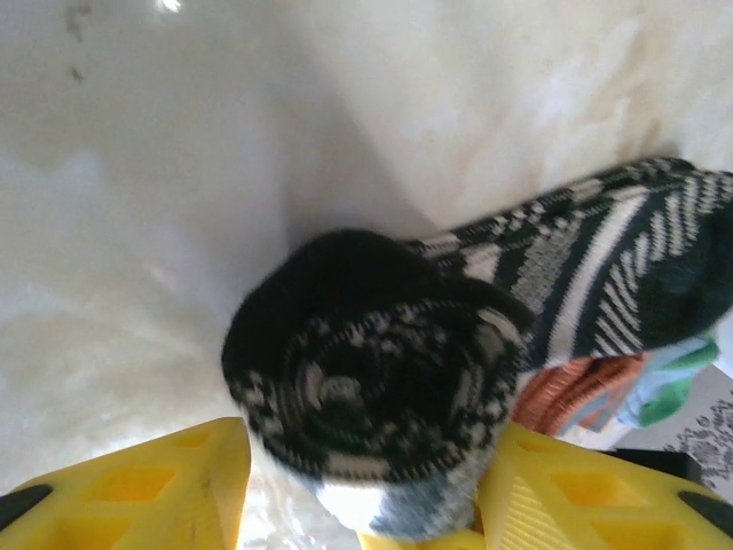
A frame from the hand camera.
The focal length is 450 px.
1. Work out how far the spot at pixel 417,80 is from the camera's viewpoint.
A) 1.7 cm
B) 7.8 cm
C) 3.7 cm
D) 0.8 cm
B)
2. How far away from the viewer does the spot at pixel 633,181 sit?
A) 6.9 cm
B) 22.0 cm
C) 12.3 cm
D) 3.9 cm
C)
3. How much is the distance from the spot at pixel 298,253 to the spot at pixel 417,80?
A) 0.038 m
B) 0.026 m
A)
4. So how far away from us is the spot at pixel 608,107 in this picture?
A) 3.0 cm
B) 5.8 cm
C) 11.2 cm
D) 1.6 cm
C)
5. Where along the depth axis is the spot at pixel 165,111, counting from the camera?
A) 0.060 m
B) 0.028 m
A)
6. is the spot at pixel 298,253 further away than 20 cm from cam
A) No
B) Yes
A)
